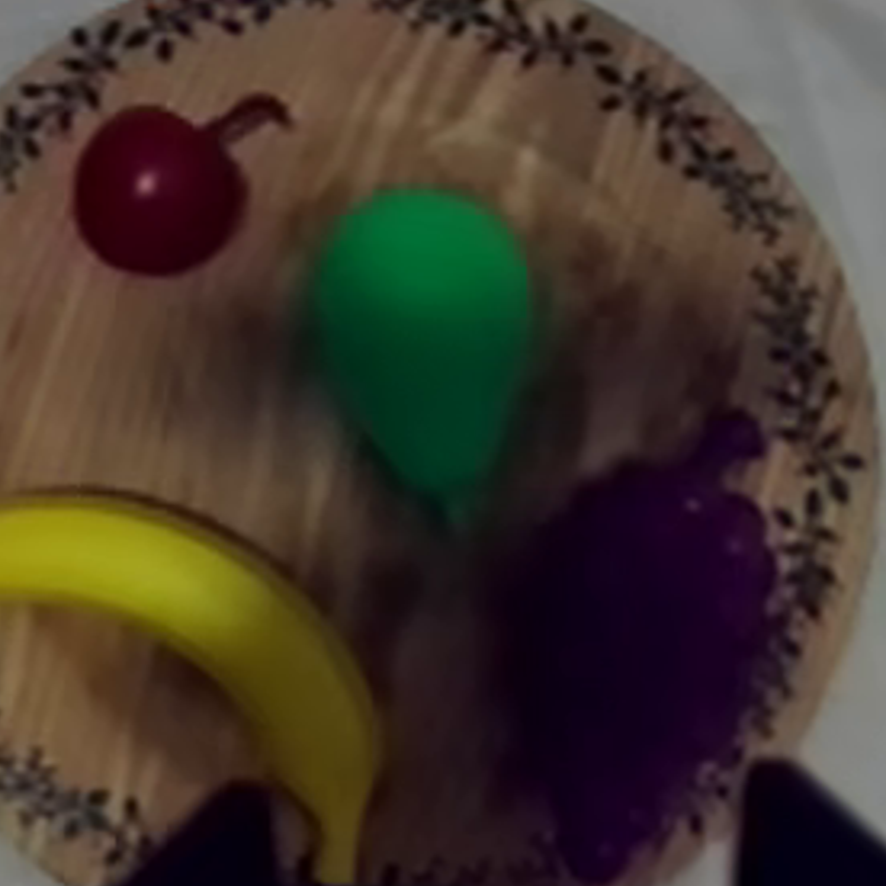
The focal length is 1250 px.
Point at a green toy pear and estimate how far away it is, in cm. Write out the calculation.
Pixel: (422, 325)
Endpoints: (368, 445), (481, 203)
Span in pixels = sqrt((481 - 368)^2 + (445 - 203)^2) = 267 px
Physical span: about 7.1 cm
Depth = focal length * physical span / span in pixels = 1250 * 7.1 / 267 = 33.2 cm
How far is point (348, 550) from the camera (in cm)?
35.0
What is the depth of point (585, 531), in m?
0.326
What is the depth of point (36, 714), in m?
0.325
